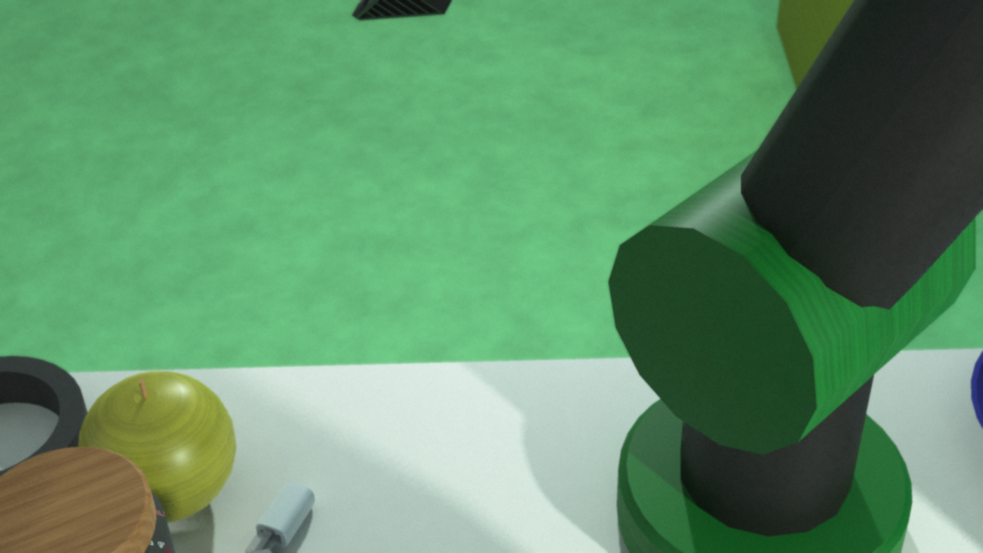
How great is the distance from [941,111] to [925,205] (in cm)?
4.6

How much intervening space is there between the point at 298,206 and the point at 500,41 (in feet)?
1.96

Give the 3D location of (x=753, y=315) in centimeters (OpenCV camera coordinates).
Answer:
(10.1, 1.5, 55.5)

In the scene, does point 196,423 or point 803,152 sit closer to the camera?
point 803,152

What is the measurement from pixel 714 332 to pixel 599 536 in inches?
6.82

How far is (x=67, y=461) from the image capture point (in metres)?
0.59

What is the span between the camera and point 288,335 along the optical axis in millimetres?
2088

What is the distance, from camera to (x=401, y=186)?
235.9 cm

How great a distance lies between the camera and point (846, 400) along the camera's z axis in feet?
2.02

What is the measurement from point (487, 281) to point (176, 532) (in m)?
1.46

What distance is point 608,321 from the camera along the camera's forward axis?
2095mm

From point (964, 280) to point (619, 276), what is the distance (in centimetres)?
14.8

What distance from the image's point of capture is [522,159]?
2.41 metres

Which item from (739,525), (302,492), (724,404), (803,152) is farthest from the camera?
(302,492)

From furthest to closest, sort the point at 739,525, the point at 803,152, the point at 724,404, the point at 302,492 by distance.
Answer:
the point at 302,492 → the point at 739,525 → the point at 724,404 → the point at 803,152

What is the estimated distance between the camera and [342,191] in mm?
2352

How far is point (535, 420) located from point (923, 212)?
31.0 centimetres

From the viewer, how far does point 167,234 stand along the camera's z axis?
2279 millimetres

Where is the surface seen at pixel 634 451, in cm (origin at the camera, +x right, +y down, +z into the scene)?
(7.0, 8.6, 70.5)

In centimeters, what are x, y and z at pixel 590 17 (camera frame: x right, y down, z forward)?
(19.1, -49.9, 276.0)

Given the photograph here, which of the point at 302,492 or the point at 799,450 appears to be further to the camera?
the point at 302,492

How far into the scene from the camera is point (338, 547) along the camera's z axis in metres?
0.71
